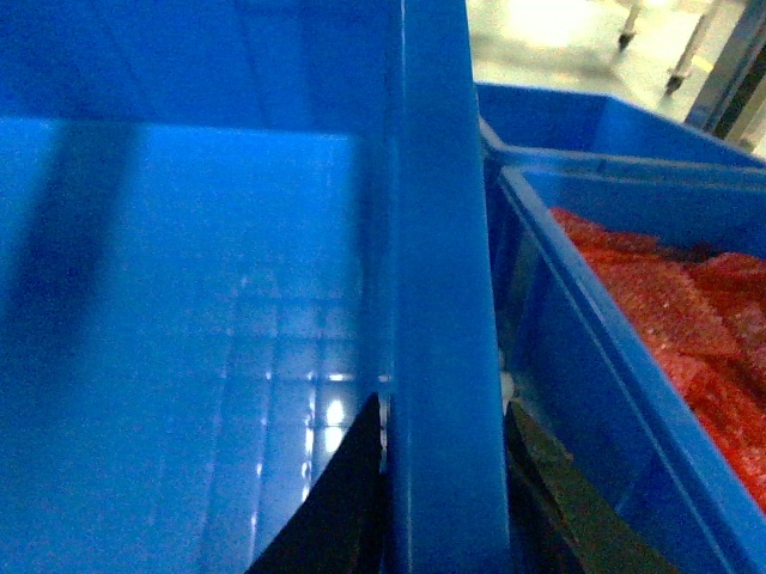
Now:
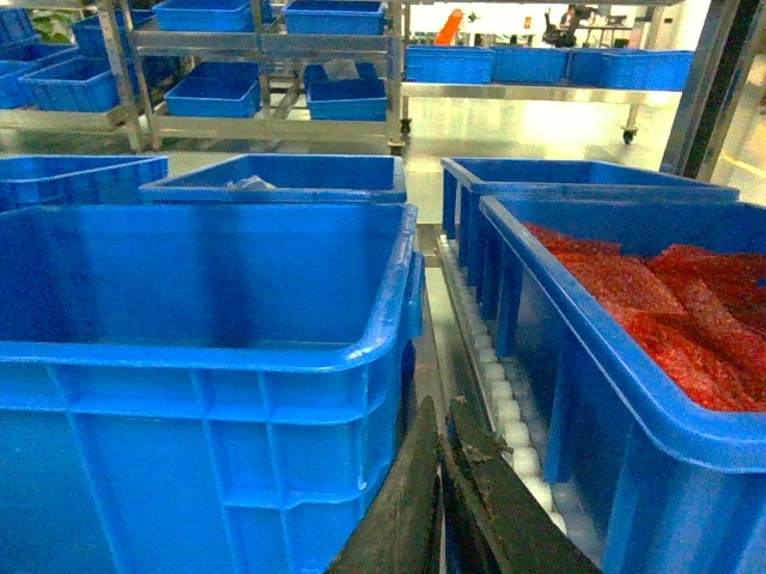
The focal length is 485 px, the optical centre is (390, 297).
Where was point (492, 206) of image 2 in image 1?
[521, 192]
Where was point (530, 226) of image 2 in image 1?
[559, 213]
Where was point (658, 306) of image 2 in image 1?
[709, 343]
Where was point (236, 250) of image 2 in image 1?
hidden
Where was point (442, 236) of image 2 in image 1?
hidden
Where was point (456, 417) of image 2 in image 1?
on the gripper
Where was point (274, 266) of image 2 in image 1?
hidden
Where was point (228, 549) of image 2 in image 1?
out of view
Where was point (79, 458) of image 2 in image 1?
out of view
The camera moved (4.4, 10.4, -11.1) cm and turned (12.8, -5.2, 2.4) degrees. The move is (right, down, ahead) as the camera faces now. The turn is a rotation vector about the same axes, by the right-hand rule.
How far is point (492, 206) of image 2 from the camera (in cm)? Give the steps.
Same point in image 1: (521, 192)
Lens distortion: small
Corrected for the turn = (521, 192) rotated by (-12.8, 5.2, -2.4) degrees = (564, 294)
Disparity in y = 294 - 206 = 88 px
Pixels from centre = 294 - 297 = -3 px
Depth = (focal length · move down - pixels from centre · move ahead) / disparity = (485 · 10.4 - (-3) · (-11.1)) / 88 = (5044 - 33.3) / 88 = 5010.7 / 88 = 56.9 cm
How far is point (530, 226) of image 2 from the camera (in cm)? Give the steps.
Same point in image 1: (559, 213)
Lens distortion: small
Corrected for the turn = (559, 213) rotated by (-12.8, 5.2, -2.4) degrees = (606, 313)
Disparity in y = 313 - 226 = 87 px
Pixels from centre = 313 - 297 = 16 px
Depth = (focal length · move down - pixels from centre · move ahead) / disparity = (485 · 10.4 - 16 · (-11.1)) / 87 = (5044 - (-177.6)) / 87 = 5221.6 / 87 = 60.0 cm
